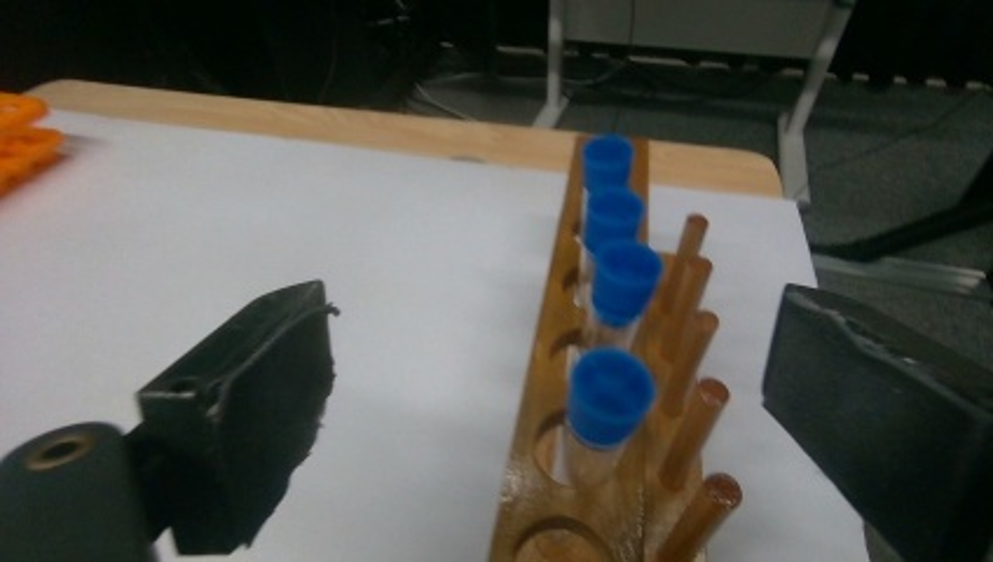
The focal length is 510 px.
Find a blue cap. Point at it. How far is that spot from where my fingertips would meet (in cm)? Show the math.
Where the fingertips would meet: pixel (535, 310), depth ≈ 11.2 cm
Blue cap: pixel (612, 385), depth ≈ 10.3 cm
Forward = object depth − fingertip depth = 10.3 − 11.2 = -0.9 cm
Right of the fingertips ≈ 1.5 cm
Down from the fingertips ≈ 1.5 cm
Straight-line distance = √(forward² + right² + down²) = √((-0.9)² + 1.5² + 1.5²) = 2.3 cm
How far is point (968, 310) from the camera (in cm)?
107.1
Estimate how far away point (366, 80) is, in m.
1.624
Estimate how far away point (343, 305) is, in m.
0.292
